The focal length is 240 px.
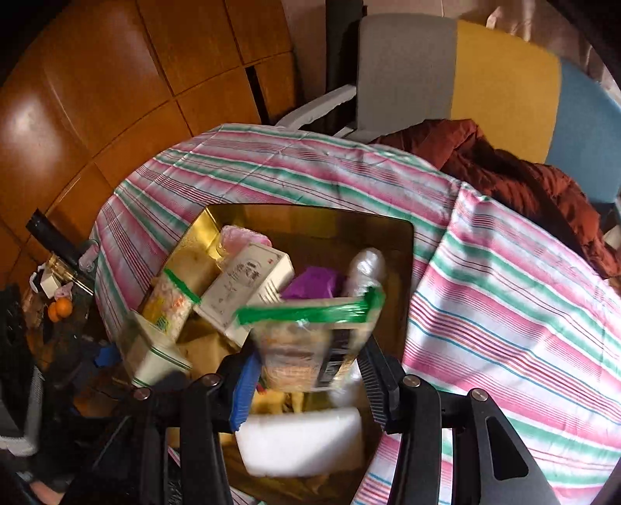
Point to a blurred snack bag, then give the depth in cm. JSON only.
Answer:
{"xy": [310, 342], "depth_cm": 10.1}

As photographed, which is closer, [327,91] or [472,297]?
[472,297]

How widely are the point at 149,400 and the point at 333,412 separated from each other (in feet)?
0.434

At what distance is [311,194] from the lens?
34.9 centimetres

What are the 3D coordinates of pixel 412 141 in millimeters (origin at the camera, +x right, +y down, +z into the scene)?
(219, -274, 417)

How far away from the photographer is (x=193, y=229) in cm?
29.2

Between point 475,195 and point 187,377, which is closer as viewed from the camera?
point 187,377

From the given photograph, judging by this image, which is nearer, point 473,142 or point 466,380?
point 466,380

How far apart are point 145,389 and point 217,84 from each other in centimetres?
111.9

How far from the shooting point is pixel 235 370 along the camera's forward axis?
84 millimetres

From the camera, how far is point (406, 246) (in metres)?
0.231

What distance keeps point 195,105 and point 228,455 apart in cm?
107.6

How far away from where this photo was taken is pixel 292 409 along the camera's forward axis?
166mm

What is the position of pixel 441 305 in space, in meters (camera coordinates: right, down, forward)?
(0.143, 0.037, 0.230)

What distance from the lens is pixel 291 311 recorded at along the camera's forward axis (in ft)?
0.323

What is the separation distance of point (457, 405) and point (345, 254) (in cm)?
22.5

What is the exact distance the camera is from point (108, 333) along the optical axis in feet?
0.938

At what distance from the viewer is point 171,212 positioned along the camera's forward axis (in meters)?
0.416
